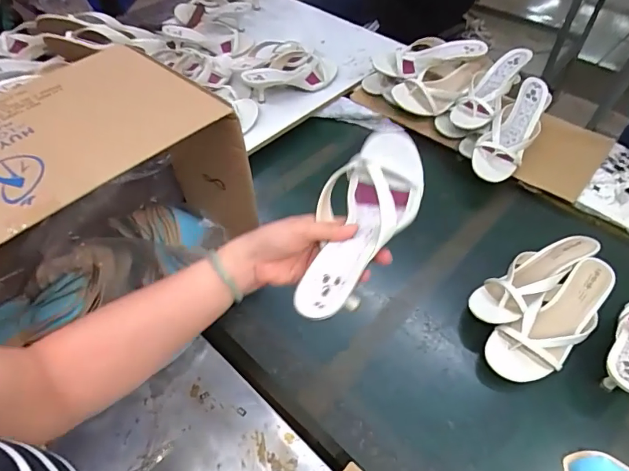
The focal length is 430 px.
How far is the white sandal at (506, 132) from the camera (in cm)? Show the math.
Endpoints: (546, 84), (477, 176)
Actual size ≈ 23.0 cm
Size in the image = √((546 − 477)² + (176 − 84)²) = 115 px
Depth = focal length × actual size ÷ size in the image = 430 × 23.0 ÷ 115 = 86.0 cm
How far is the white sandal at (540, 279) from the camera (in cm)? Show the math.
Endpoints: (479, 319), (581, 234)
Actual size ≈ 20.8 cm
Size in the image = √((581 − 479)² + (319 − 234)²) = 133 px
Depth = focal length × actual size ÷ size in the image = 430 × 20.8 ÷ 133 = 67.2 cm
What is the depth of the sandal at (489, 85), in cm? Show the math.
Endpoints: (526, 48), (461, 129)
Actual size ≈ 22.3 cm
Size in the image = √((526 − 461)² + (129 − 48)²) = 104 px
Depth = focal length × actual size ÷ size in the image = 430 × 22.3 ÷ 104 = 92.2 cm
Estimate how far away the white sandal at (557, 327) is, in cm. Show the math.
Endpoints: (492, 369), (615, 273)
Actual size ≈ 22.9 cm
Size in the image = √((615 − 492)² + (369 − 273)²) = 156 px
Depth = focal length × actual size ÷ size in the image = 430 × 22.9 ÷ 156 = 63.1 cm
